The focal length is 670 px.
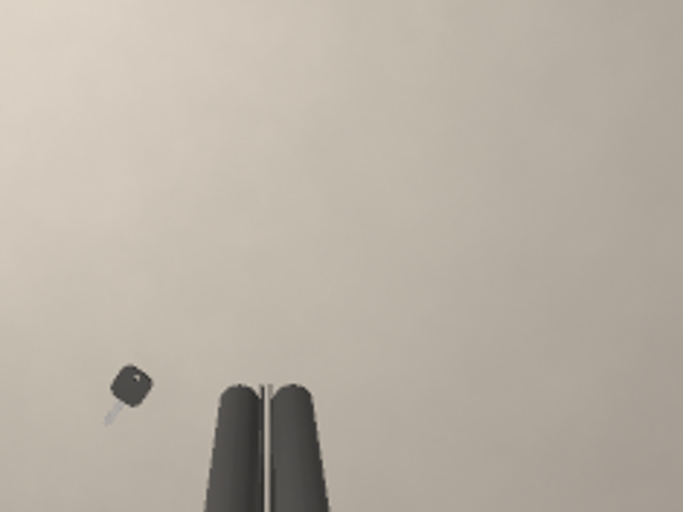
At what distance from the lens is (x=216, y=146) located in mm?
411

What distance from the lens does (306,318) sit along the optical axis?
42.9 centimetres

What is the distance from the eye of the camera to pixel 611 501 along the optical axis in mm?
457

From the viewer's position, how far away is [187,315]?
42.4 centimetres

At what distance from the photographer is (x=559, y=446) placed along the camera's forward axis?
0.450m

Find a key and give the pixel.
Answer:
(129, 391)

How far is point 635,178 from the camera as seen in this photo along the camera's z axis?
1.410 feet

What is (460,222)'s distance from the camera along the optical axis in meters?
0.427
